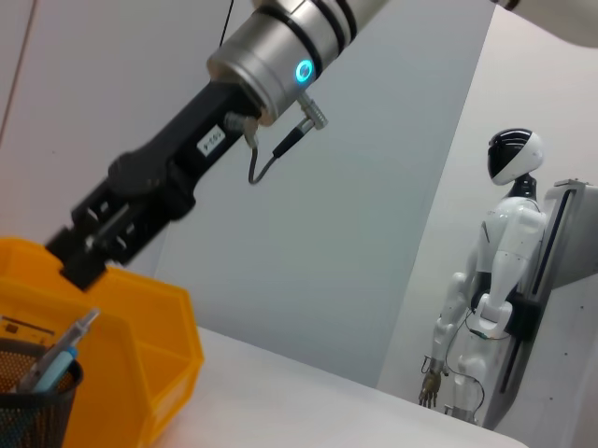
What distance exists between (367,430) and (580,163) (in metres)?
2.306

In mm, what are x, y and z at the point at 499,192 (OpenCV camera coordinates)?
(907, -149, 2516)

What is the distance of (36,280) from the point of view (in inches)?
20.89

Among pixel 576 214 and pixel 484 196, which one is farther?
pixel 484 196

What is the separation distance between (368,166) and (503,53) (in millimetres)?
1986

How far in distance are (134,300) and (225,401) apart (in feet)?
0.541

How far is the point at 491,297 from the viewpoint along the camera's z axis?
1.796 m

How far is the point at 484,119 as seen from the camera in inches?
99.87

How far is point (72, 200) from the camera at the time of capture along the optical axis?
2.046 feet

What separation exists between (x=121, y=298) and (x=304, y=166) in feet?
1.375

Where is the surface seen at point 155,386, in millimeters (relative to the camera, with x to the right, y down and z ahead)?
(-123, 144, 514)

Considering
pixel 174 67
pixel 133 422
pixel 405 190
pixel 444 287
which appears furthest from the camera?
pixel 444 287

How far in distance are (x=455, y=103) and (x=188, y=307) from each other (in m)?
0.549

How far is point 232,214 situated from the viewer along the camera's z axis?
2.877 ft

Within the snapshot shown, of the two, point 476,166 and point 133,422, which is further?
point 476,166

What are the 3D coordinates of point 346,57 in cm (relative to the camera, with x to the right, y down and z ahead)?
(8.0, -25.6, 86.2)

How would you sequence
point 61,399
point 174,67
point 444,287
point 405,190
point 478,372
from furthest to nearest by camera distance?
point 444,287
point 478,372
point 405,190
point 174,67
point 61,399

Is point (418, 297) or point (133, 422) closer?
point (133, 422)

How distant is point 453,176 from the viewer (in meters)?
2.533

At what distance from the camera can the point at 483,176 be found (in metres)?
2.520

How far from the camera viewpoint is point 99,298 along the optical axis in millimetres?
526

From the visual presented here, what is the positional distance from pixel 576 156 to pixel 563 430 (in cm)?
128.4

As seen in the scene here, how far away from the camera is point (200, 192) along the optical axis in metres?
0.877
